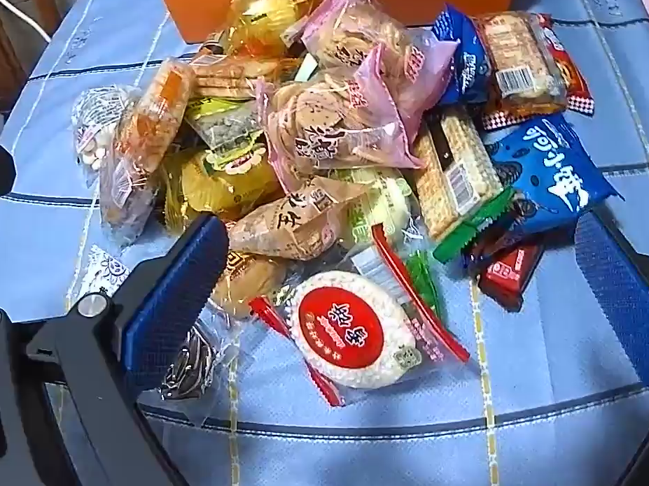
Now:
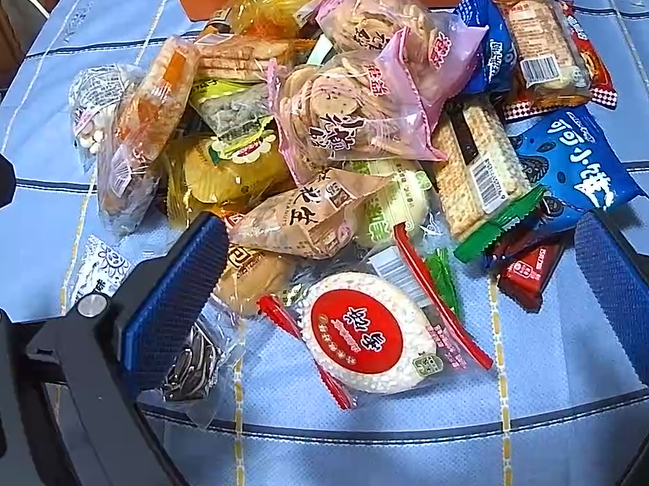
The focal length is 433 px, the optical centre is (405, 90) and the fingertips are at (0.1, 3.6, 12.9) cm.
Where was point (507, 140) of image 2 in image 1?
[482, 147]
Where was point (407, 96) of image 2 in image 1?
[385, 108]
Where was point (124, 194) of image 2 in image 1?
[125, 205]
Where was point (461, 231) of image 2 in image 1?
[438, 233]
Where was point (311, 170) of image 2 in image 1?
[298, 179]
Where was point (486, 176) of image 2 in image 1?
[460, 180]
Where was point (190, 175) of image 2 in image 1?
[187, 186]
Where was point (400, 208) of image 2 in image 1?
[381, 213]
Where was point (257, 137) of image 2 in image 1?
[248, 150]
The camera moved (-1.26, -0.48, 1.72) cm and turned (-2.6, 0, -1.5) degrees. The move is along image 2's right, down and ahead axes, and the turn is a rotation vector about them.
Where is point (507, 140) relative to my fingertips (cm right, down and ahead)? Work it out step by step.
In image 1: (482, 147)
Lens distortion: small
Without the rotation = (482, 147) rotated by (2.6, 0, 1.5) degrees = (480, 129)
Shift in x = 480 - 507 = -27 px
Pixels from centre = 480 - 405 = 75 px
Depth = (focal length * move right - pixels from centre * move ahead) / shift = (433 * (-1.26) - 75 * 1.72) / (-27) = (-545.58 - 129) / (-27) = -674.58 / (-27) = 25.0 cm
Right of the camera: about 6.1 cm
Down from the camera: about 2.9 cm
Offset = (right, down, depth) - fingertips = (6.1, 2.9, 25.0) - (0.1, 3.6, 12.9) = (6.0, -0.7, 12.1) cm
If I closed now, would that point be between the fingertips? no
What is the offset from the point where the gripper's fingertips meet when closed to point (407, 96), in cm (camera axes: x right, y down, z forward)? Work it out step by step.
In image 1: (385, 108)
Lens distortion: small
Without the rotation = (385, 108) rotated by (2.6, 0, 1.5) degrees = (385, 88)
Shift in x = 385 - 407 = -22 px
Pixels from centre = 385 - 405 = -20 px
Depth = (focal length * move right - pixels from centre * move ahead) / shift = (433 * (-1.26) - (-20) * 1.72) / (-22) = (-545.58 - (-34.4)) / (-22) = -511.18 / (-22) = 23.2 cm
Right of the camera = (x - centre x) * depth / focal length = (407 - 405) * 23.2 / 433 = 0.1 cm
Down from the camera = (y - centre y) * depth / focal length = (96 - 90) * 23.2 / 433 = 0.3 cm
Offset = (right, down, depth) - fingertips = (0.1, 0.3, 23.2) - (0.1, 3.6, 12.9) = (0.0, -3.3, 10.3) cm
If I closed now, would that point be between the fingertips? no
